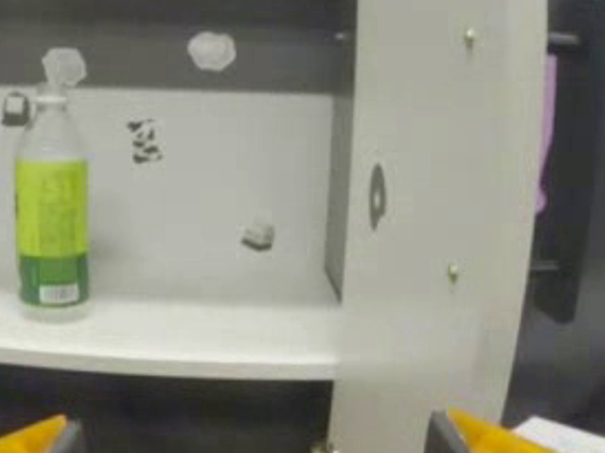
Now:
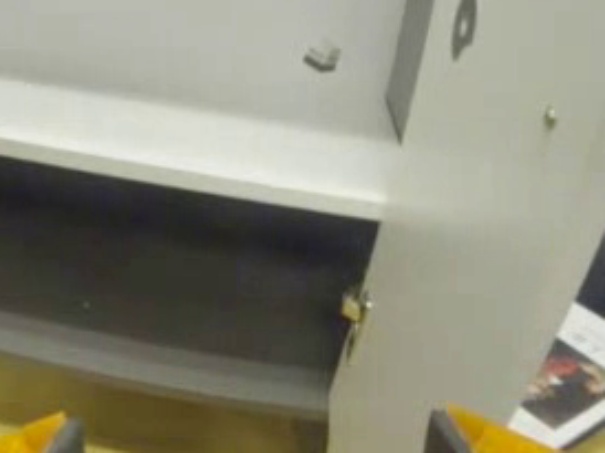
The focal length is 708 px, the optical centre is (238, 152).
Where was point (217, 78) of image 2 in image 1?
[161, 264]
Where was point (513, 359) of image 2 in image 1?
out of view
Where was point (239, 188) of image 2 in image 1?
[199, 369]
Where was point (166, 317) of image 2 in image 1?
out of view
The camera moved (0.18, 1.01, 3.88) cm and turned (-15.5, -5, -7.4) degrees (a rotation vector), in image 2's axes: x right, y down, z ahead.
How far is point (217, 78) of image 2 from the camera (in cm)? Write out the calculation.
Same point in image 1: (161, 264)
Lens distortion: too large to triangulate
Estimated depth ≈ 76.3 cm
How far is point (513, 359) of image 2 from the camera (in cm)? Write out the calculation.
Same point in image 1: out of view, so can't triangulate
Estimated depth ≈ 21.4 cm
